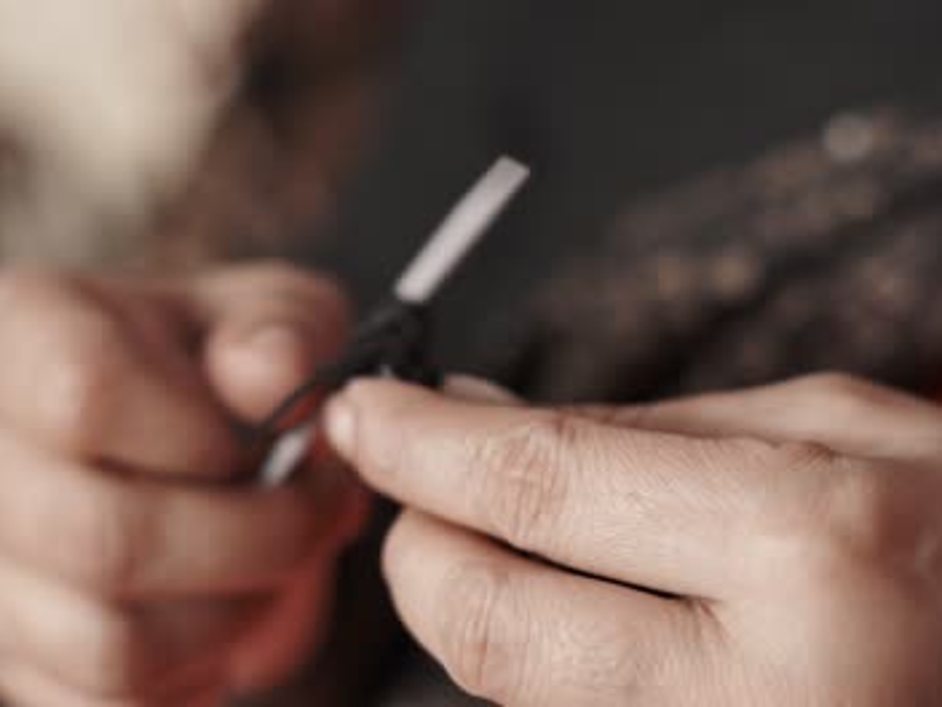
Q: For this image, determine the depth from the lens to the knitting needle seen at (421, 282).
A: around 27.6 cm
